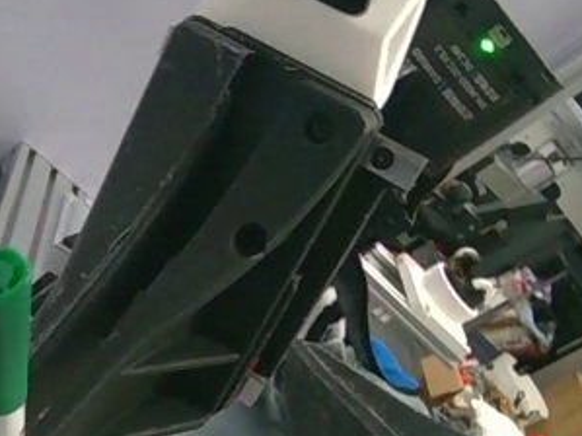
**For the log: distance between the spot at pixel (2, 45) and the spot at pixel (487, 411)?
[A] 324.5 inches [B] 202.5 inches [C] 126.4 inches [D] 78.9 inches**
[C]

**For this image, determine the depth of the spot at pixel (487, 411).
[A] 143.4 inches [B] 314.6 inches [C] 690.1 inches [D] 1513.7 inches**
[A]

**Where along the depth axis is the spot at pixel (545, 166), counting from the camera?
[A] 31.4 inches [B] 22.4 inches [C] 43.9 inches**
[C]

**Please verify whether the lens is less than 16 inches from the spot at pixel (170, 43).
[A] No [B] Yes**
[B]

**Tell which is farther away: the spot at pixel (2, 45) or the spot at pixel (267, 133).
[A] the spot at pixel (2, 45) [B] the spot at pixel (267, 133)**
[A]

